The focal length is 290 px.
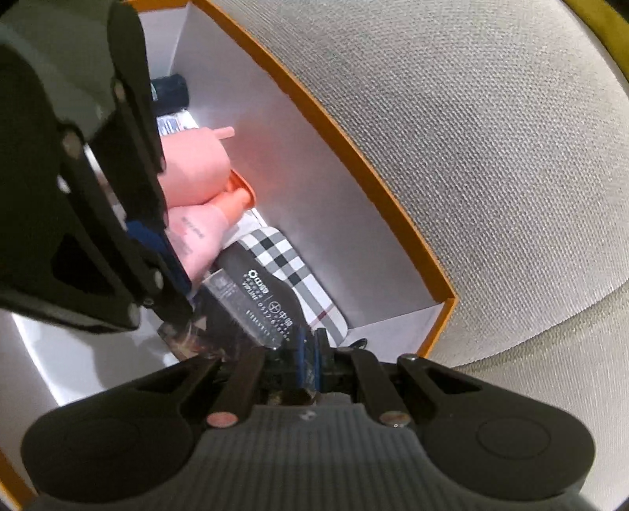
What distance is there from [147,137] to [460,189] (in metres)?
0.153

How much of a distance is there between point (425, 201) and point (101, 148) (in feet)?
0.519

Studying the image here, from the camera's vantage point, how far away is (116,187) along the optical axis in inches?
4.10

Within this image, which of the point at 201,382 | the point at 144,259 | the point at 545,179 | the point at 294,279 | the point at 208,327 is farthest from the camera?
the point at 294,279

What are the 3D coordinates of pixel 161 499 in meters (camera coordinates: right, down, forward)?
(-0.024, 0.034, 0.031)

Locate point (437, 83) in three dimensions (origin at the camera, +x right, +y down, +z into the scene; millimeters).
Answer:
(62, -98, 123)

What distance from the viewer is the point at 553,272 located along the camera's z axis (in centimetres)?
12.8

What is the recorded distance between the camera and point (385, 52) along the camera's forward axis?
0.128 meters

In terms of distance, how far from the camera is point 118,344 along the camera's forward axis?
0.161m

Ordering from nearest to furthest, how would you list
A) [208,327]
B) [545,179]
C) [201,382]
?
1. [201,382]
2. [545,179]
3. [208,327]

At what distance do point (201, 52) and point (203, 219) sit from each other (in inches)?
5.49

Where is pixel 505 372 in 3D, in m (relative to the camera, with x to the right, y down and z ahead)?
(0.130, 0.068, 0.169)

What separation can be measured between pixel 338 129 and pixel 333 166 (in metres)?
0.022

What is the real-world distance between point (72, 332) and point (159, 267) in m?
0.119

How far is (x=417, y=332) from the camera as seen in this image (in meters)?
0.147

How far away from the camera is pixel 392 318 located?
185 millimetres

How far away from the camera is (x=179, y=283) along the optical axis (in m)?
0.127

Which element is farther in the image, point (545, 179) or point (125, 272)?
point (545, 179)

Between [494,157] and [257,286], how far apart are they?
0.160 meters

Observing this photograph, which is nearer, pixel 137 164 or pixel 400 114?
pixel 137 164

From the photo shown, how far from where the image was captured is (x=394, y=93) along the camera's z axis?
0.448ft

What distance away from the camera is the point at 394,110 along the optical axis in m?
0.141
